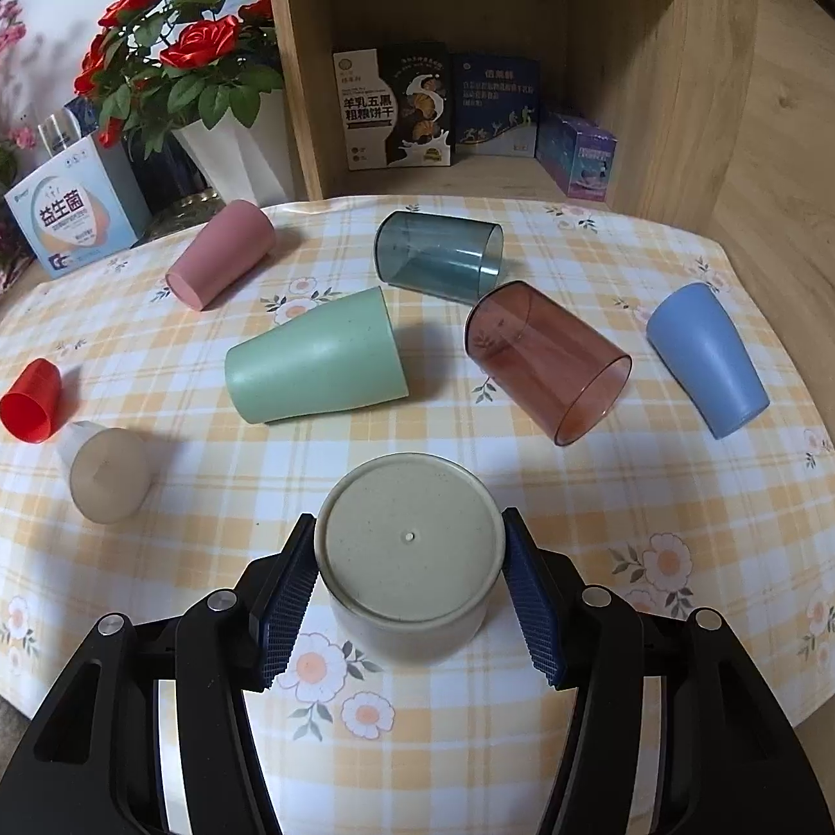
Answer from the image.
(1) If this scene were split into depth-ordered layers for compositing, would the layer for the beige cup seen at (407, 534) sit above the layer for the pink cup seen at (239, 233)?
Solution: Yes
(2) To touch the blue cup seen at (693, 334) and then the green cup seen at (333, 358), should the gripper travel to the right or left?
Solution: Left
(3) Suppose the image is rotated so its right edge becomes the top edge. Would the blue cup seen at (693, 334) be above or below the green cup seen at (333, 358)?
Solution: Above
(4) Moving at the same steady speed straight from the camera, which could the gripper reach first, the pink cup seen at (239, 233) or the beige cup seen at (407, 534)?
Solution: The beige cup
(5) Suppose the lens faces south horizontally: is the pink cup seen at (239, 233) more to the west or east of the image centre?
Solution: East
